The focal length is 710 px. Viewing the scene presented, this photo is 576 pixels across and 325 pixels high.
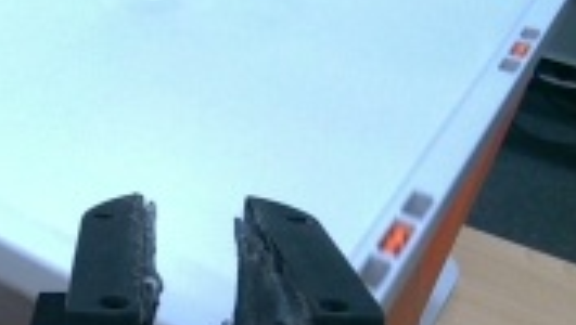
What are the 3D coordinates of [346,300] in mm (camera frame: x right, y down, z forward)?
(6, 15, 80)

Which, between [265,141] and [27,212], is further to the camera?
[265,141]

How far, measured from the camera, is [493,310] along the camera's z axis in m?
0.391

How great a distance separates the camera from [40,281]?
0.448 ft

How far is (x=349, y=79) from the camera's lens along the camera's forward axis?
21.6 centimetres

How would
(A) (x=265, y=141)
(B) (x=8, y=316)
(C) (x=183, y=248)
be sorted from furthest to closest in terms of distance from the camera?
(B) (x=8, y=316) > (A) (x=265, y=141) > (C) (x=183, y=248)

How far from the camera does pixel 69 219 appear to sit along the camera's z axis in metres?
0.148

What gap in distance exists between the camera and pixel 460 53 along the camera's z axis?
23.5 centimetres

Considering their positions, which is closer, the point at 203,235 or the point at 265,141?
the point at 203,235

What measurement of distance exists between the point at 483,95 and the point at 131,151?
0.328 feet

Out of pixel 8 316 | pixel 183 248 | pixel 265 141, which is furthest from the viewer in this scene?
pixel 8 316

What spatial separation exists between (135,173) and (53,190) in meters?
0.020

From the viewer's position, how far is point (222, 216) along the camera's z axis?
0.511ft

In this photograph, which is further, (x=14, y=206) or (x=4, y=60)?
(x=4, y=60)

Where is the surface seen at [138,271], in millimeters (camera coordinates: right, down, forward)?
(-18, 13, 82)

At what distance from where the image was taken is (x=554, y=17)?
0.261 meters

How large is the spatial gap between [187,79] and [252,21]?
0.146 ft

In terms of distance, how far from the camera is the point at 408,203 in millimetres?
167

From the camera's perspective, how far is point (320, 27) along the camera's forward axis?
24.2 centimetres

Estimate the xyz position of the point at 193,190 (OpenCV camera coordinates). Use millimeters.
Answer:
(-22, 6, 163)

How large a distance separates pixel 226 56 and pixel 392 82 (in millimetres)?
49

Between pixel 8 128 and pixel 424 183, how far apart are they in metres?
0.103
